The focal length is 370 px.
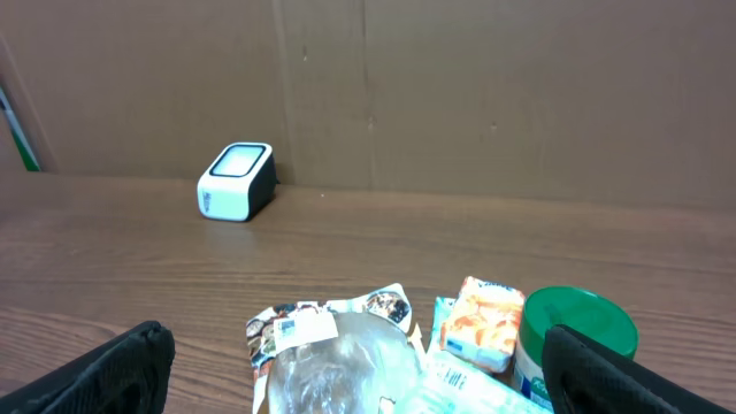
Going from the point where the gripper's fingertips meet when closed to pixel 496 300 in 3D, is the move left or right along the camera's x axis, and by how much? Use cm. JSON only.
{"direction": "right", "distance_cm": 10.8}

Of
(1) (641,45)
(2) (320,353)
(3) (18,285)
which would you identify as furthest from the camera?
(1) (641,45)

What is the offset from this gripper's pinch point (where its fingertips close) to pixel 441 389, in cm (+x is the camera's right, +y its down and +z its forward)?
(5.2, 9.0, 15.7)

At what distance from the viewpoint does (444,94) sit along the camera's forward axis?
1.880ft

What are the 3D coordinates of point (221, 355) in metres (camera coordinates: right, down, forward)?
(-0.128, 0.135, 0.333)

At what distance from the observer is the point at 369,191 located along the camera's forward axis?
2.165ft

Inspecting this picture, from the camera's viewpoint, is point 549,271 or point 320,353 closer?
point 320,353

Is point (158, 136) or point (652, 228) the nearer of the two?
point (652, 228)

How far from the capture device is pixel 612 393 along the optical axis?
6.9cm

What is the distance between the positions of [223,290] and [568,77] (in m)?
0.53

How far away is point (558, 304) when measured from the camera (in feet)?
0.82

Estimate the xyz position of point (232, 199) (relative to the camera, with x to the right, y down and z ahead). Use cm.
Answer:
(-19.8, -0.9, 56.1)

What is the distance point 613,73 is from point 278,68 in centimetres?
50.0

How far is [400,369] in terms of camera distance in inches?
10.83

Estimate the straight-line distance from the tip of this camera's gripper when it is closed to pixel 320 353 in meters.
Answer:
0.20

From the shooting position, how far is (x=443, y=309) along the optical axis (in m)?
0.33

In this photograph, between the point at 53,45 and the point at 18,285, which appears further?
the point at 53,45

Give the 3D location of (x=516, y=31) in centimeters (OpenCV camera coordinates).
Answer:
(21.1, -24.0, 51.3)

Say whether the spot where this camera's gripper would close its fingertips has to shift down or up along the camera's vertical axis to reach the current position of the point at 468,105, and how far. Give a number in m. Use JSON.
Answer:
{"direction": "up", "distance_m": 0.188}

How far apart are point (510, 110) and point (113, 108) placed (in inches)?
30.24

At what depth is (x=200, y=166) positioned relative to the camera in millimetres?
759

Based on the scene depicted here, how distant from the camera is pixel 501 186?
1.996 feet

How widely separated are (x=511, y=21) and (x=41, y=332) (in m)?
0.66

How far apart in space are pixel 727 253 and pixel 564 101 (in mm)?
267

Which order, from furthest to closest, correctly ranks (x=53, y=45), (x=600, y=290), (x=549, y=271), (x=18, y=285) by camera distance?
(x=53, y=45) → (x=18, y=285) → (x=549, y=271) → (x=600, y=290)

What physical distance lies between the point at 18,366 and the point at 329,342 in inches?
11.39

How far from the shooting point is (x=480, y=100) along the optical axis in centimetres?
56.3
